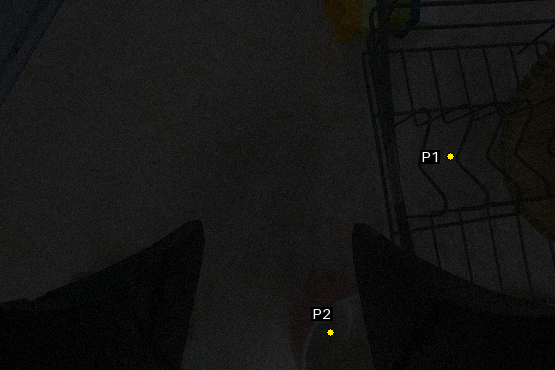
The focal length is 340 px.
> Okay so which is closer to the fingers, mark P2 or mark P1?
mark P2
